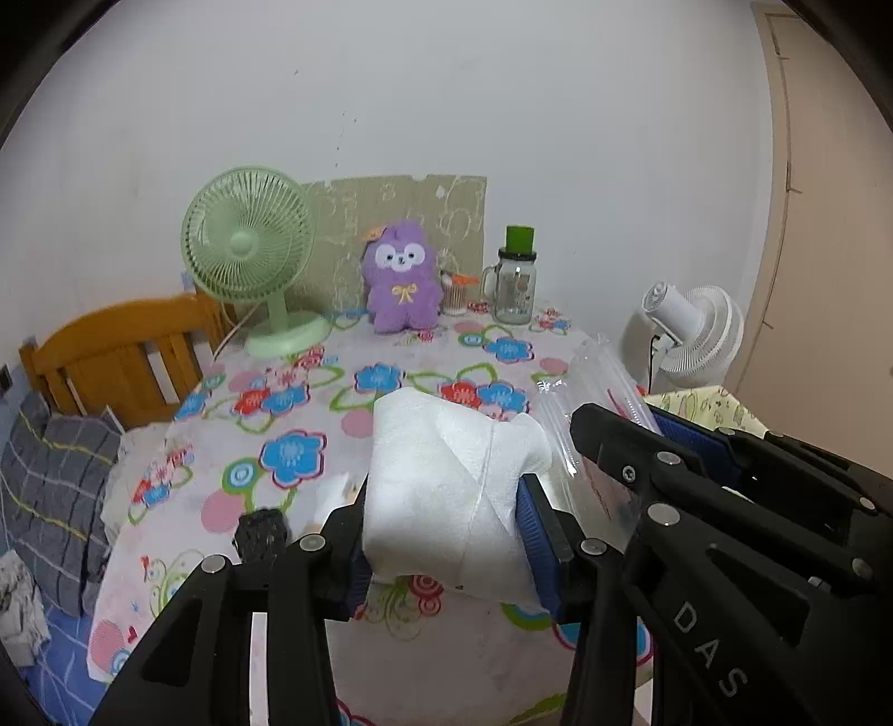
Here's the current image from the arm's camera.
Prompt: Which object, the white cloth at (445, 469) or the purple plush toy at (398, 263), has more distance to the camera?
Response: the purple plush toy

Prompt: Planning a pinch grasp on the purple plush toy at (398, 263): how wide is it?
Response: 0.125 metres

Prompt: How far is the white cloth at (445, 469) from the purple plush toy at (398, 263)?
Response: 0.549 metres

